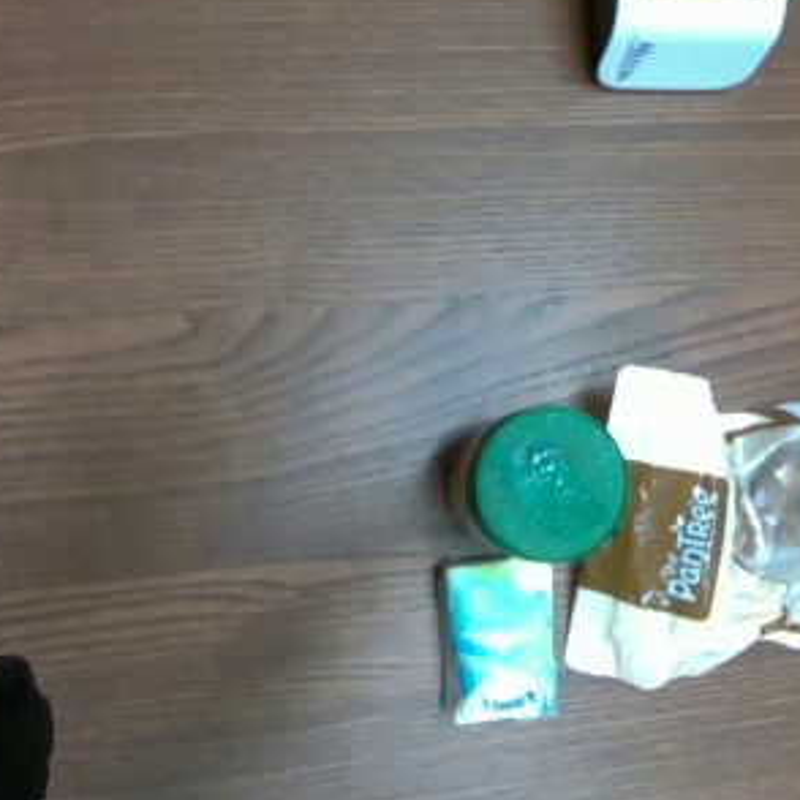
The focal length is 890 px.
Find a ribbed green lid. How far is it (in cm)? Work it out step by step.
Location: (545, 472)
Edge pixels: (548, 406), (548, 559)
Apparent size = 559 − 406 = 153 px
Physical size ≈ 6.3 cm
Distance from the camera = focal length × physical size / apparent size = 890 × 6.3 / 153 = 36.6 cm
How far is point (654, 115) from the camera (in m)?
0.489
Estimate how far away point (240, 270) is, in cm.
43.4
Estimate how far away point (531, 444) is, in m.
0.370
